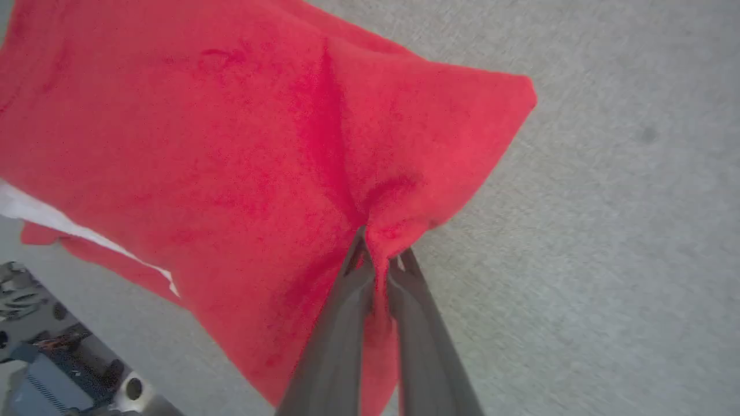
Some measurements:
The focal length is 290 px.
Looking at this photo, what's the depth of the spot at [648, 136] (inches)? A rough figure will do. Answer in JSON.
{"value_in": 5}
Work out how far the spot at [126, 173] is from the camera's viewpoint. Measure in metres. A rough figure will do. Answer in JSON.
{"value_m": 0.14}
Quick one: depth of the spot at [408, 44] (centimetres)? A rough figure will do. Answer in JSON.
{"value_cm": 14}
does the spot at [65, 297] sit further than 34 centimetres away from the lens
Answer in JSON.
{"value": false}
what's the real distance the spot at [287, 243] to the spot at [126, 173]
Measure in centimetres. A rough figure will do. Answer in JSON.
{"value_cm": 9}
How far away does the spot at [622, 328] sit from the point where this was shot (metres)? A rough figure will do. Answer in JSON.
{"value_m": 0.12}
